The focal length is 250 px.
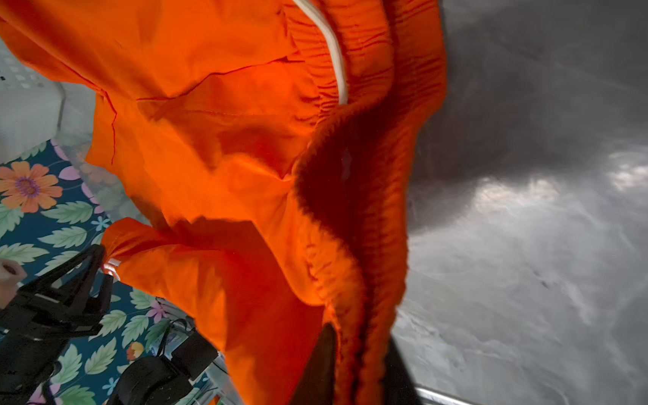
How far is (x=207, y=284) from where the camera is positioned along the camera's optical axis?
0.789ft

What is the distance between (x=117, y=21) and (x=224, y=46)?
0.11 meters

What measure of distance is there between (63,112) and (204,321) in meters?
0.46

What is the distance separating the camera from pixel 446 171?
0.12 meters

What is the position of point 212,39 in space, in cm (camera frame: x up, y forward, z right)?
(9.6, 16.3, -6.8)

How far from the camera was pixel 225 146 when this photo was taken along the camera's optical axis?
0.20 meters

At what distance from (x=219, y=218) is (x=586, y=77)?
0.896 ft

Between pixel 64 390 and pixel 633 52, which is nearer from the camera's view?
pixel 633 52

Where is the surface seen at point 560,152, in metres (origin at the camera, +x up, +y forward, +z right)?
(0.019, 0.090, 0.094)

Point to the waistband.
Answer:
[366, 205]

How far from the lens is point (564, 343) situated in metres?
0.12

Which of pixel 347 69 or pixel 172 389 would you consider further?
pixel 172 389

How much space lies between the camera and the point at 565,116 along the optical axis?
84mm

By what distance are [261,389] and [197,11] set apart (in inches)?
9.04

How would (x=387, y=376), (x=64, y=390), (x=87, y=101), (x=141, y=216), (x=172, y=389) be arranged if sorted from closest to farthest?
1. (x=387, y=376)
2. (x=87, y=101)
3. (x=172, y=389)
4. (x=141, y=216)
5. (x=64, y=390)

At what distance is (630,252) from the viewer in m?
0.09

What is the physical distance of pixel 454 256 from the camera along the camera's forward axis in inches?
5.55

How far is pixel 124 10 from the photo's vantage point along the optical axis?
19.7 centimetres
